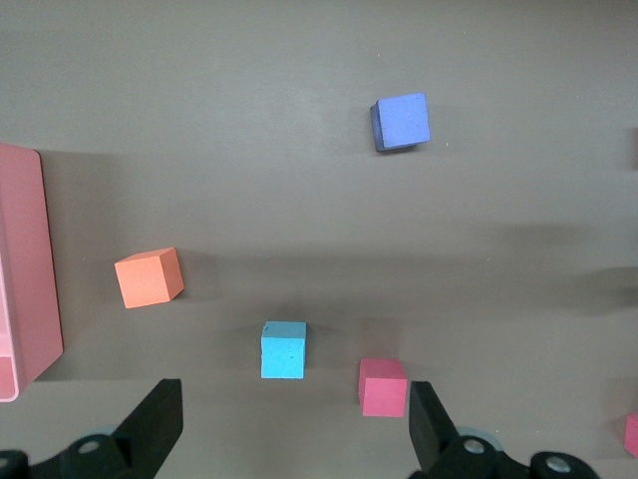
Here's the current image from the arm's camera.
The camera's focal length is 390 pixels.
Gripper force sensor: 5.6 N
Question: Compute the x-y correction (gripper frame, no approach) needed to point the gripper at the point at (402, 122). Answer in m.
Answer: 0.108 meters to the right and 0.183 meters up, roughly.

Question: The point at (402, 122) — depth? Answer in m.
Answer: Depth: 0.473 meters.

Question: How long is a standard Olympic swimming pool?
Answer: 50 metres

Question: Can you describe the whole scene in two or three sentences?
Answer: Several small colourful blocks are spread out on a plain grey surface, with a larger pink object partly visible at the left edge. Two black gripper fingers reach in from the bottom of the photo. Soft shadows fall across the surface.

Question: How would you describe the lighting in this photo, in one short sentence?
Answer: The lighting is fairly dim and soft, with blurry shadows on the surface.

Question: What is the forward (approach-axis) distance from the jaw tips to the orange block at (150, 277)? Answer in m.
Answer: About 0.332 meters along the axis.

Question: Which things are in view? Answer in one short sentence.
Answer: There are blue, light blue, orange and pink blocks, a larger pink object, and black gripper fingers on or above a grey surface.

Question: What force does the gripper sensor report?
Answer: 5.6 N

